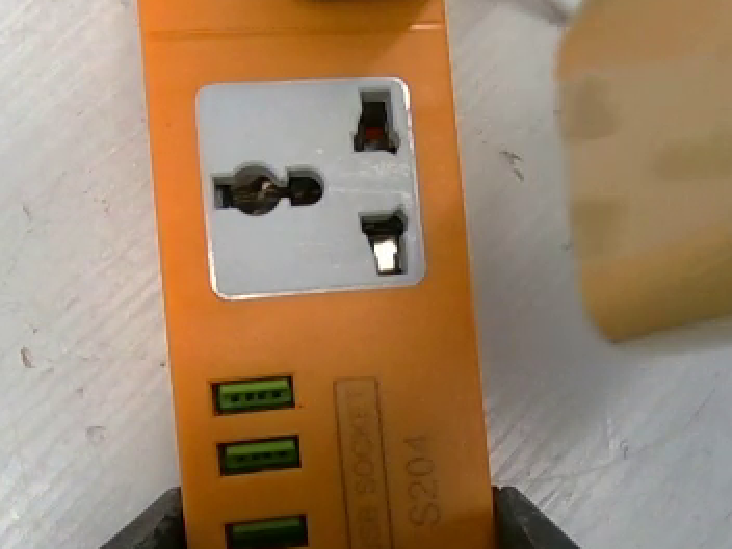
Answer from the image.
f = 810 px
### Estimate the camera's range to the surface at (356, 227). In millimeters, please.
130

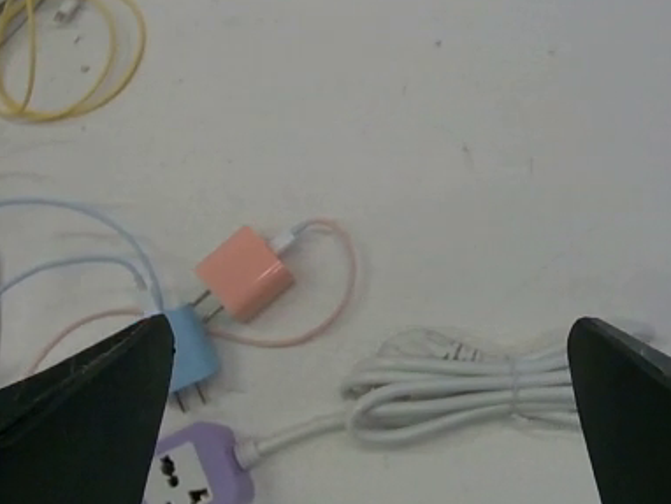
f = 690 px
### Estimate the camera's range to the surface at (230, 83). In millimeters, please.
473

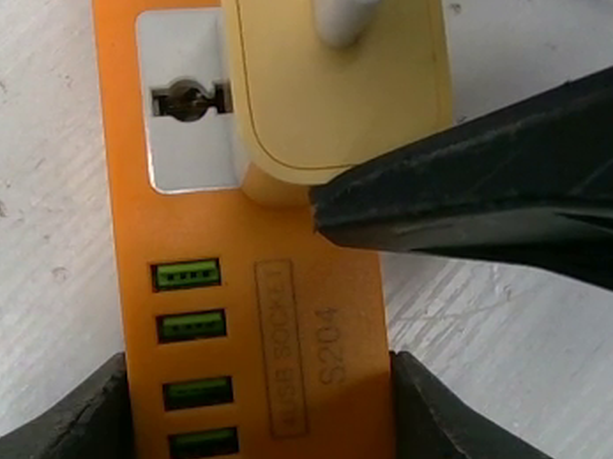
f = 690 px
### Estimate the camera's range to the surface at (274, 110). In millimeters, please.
85

